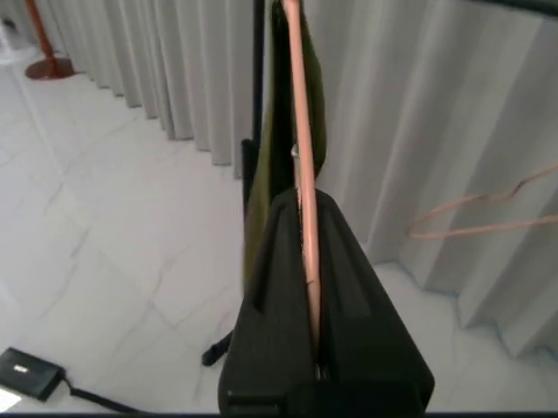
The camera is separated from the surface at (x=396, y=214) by 1.40 metres.
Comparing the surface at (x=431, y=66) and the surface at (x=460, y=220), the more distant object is the surface at (x=460, y=220).
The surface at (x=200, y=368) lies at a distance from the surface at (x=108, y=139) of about 1.50 metres.
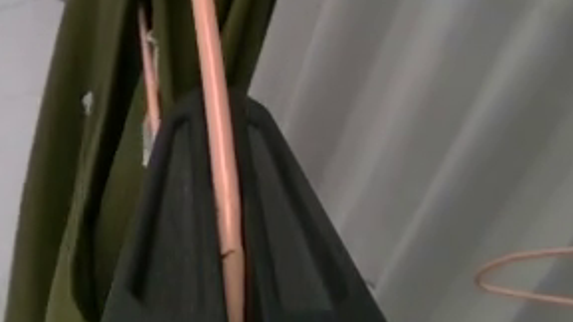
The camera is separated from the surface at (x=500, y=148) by 1.31 metres.
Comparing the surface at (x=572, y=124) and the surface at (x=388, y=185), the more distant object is the surface at (x=388, y=185).
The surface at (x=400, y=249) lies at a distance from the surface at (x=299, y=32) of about 0.57 metres.
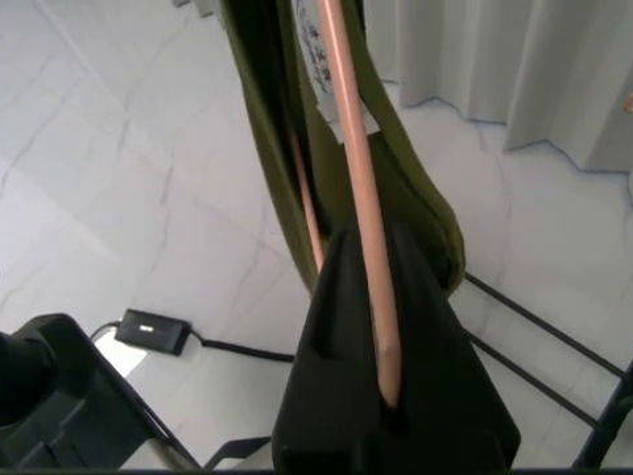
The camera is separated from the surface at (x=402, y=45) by 1.37 metres.
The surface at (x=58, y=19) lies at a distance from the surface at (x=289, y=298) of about 2.13 metres.
